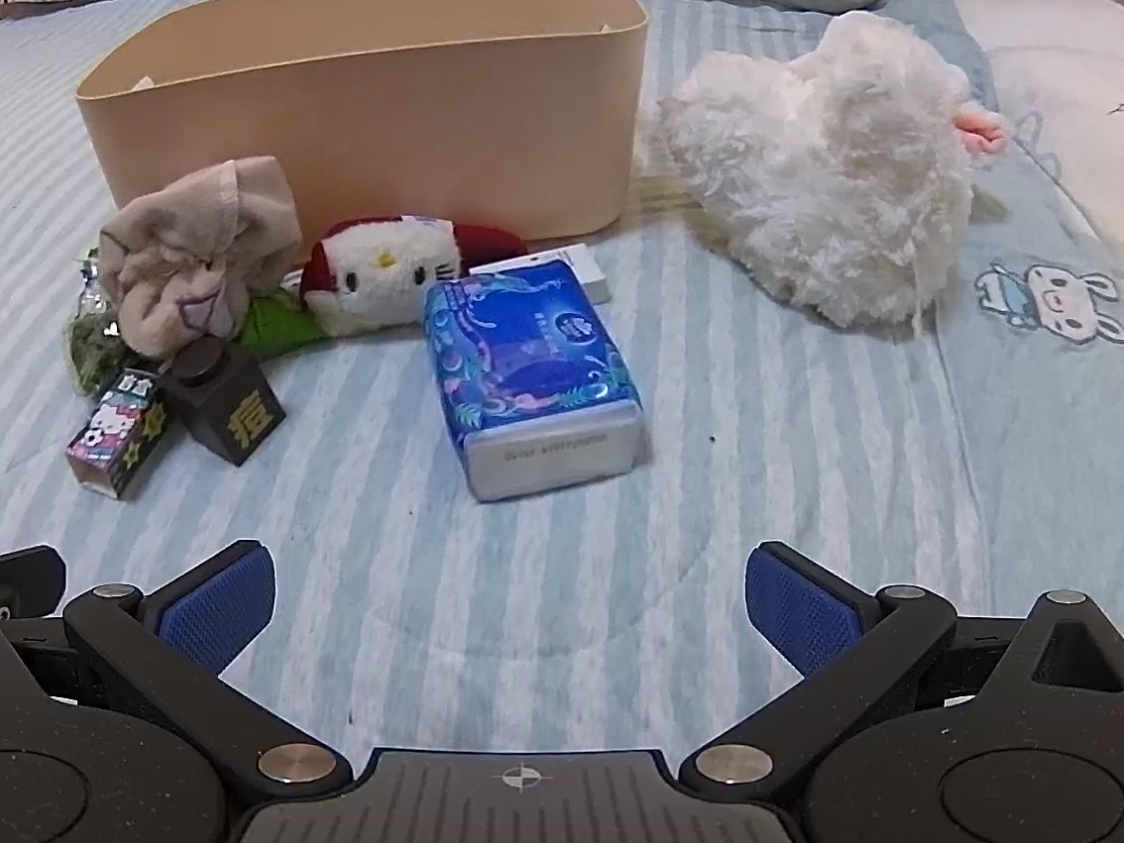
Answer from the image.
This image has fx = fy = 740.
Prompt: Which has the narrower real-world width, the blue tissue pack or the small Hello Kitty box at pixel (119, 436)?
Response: the small Hello Kitty box

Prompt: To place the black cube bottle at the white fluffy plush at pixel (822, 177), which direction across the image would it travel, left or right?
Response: right

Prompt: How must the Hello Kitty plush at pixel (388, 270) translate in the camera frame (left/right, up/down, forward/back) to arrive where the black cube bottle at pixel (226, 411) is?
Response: left: 58 mm, down: 60 mm, back: 42 mm

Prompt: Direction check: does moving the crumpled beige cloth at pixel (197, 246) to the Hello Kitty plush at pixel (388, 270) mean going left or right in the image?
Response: right

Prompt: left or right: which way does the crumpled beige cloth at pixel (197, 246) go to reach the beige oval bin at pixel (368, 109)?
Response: right

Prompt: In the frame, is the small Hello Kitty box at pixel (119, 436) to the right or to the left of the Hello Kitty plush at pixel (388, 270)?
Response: left

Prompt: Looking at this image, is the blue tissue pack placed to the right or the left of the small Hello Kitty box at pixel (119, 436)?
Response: right

